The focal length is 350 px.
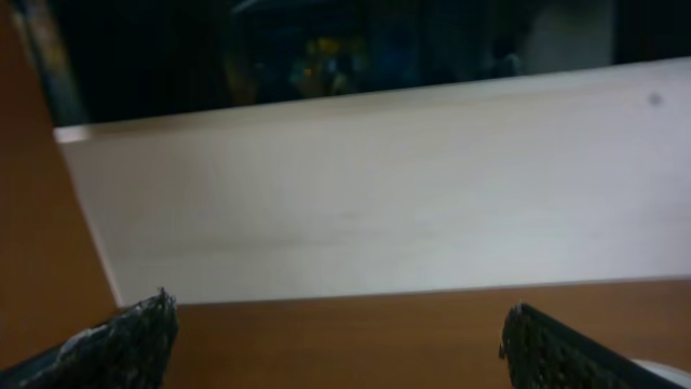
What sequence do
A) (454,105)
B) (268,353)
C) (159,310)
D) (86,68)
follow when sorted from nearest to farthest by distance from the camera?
1. (159,310)
2. (268,353)
3. (454,105)
4. (86,68)

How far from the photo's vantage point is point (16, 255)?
1.824 feet

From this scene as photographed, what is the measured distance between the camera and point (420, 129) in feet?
2.038

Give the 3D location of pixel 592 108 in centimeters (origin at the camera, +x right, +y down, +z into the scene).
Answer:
(42.3, -14.8, 59.6)

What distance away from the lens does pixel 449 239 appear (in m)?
0.669

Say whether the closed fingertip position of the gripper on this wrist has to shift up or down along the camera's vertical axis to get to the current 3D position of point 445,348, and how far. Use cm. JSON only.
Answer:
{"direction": "down", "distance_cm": 20.2}

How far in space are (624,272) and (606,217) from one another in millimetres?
124

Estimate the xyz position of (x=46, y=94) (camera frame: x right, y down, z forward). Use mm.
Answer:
(-558, -187, 647)

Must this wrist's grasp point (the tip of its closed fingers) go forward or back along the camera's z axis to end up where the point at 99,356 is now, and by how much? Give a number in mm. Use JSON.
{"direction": "back", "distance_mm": 29}

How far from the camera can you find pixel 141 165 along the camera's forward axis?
26.09 inches

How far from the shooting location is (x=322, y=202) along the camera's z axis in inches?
26.18

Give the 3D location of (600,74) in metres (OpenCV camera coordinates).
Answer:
(0.428, -0.203, 0.583)

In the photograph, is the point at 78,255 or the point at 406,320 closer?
the point at 406,320

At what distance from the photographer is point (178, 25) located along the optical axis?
62.4 centimetres

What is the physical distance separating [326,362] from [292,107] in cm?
42.7

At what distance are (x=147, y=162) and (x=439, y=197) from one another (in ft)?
1.819

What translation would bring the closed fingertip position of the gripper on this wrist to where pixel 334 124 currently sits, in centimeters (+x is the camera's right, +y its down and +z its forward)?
(-2.0, -15.9, 53.3)

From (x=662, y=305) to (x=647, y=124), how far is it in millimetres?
307

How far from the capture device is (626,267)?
0.665 m

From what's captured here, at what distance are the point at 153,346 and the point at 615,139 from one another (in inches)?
29.44

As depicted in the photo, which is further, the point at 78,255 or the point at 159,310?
the point at 78,255

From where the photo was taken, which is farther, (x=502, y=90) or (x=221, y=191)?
(x=221, y=191)

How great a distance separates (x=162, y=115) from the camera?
0.669 m

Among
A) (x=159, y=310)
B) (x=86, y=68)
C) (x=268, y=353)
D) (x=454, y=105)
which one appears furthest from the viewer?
(x=86, y=68)

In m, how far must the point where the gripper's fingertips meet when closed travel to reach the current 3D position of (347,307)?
0.606

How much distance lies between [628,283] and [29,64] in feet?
3.840

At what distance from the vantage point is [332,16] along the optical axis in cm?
60.1
